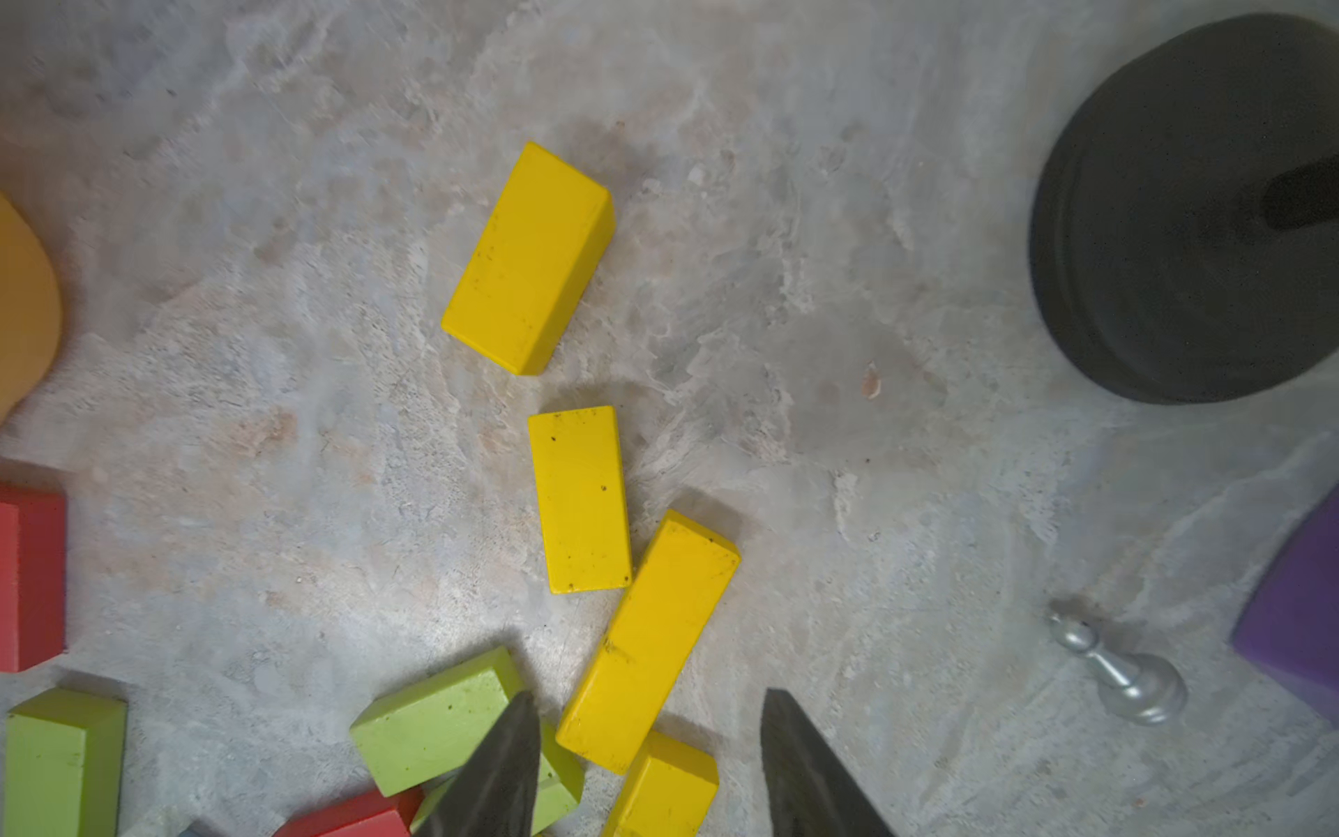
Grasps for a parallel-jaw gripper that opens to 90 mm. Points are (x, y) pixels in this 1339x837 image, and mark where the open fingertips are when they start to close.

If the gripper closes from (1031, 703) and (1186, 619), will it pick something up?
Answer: Yes

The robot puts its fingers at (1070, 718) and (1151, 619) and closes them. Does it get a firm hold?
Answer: Yes

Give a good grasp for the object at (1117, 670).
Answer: [[1047, 739], [1147, 581]]

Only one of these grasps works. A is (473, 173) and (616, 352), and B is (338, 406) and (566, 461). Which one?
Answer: A

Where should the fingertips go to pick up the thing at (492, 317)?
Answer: [[474, 234], [605, 316]]

